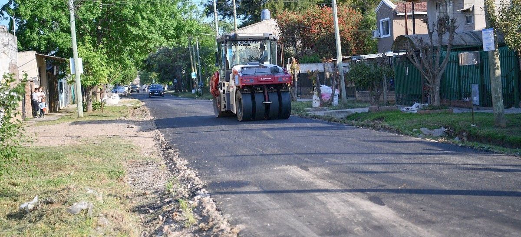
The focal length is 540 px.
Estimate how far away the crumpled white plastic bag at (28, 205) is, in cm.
716.8
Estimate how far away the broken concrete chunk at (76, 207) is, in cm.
671.7
